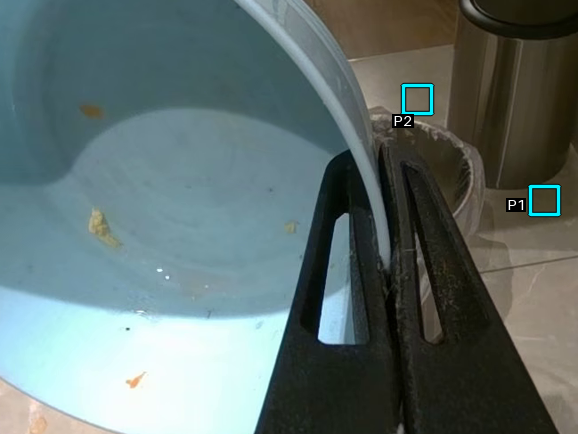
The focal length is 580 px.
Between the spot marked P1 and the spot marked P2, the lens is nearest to the spot marked P1.
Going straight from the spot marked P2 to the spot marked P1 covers 36 cm.
